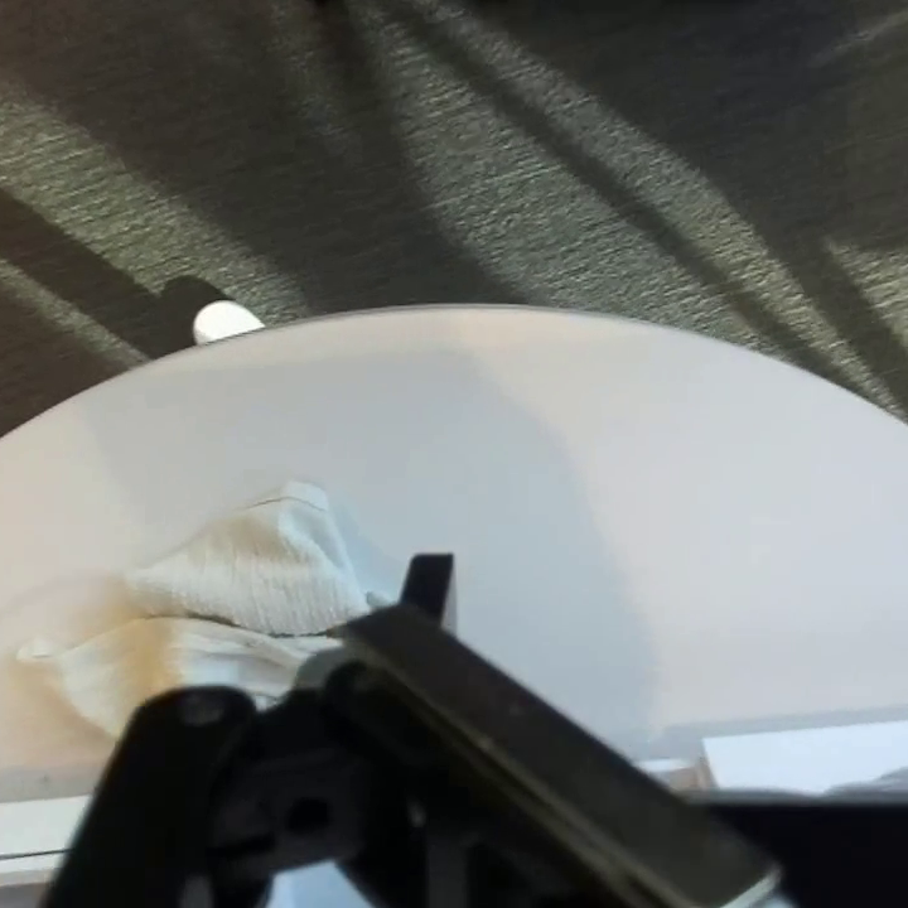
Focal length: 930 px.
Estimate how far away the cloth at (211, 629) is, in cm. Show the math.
Actual span: about 18.1 cm
Endpoints: (72, 708), (347, 554)
Apparent span = sqrt((347 - 72)^2 + (708 - 554)^2) = 315 px
Depth = focal length * actual span / apparent span = 930 * 18.1 / 315 = 53.4 cm
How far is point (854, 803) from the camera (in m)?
0.094
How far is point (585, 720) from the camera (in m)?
0.588
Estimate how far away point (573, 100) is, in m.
1.141
